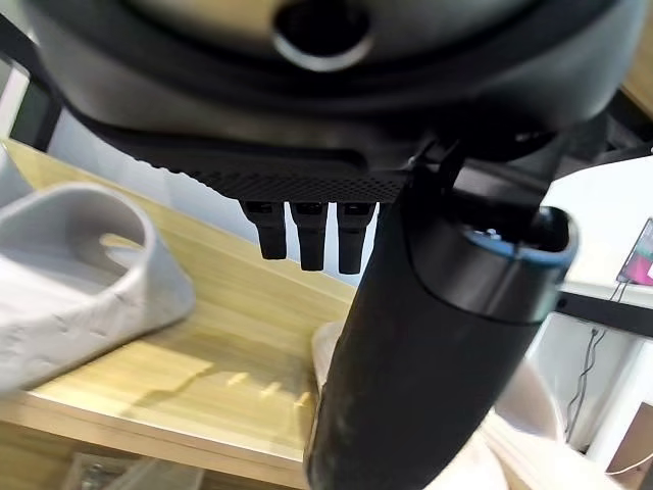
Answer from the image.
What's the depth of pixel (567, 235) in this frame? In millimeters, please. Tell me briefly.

In this image, the depth of pixel (567, 235) is roughly 60 millimeters.

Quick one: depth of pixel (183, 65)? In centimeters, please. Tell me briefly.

In camera coordinates, pixel (183, 65) has a depth of 4.7 centimeters.

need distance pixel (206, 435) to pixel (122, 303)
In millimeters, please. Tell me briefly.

The distance of pixel (206, 435) from pixel (122, 303) is about 79 millimeters.

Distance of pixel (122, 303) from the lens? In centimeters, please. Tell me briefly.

Looking through the camera, pixel (122, 303) is about 16.1 centimeters away.

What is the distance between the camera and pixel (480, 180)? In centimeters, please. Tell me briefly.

Measured from the camera, pixel (480, 180) is 5.8 centimeters away.

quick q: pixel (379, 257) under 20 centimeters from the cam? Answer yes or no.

yes

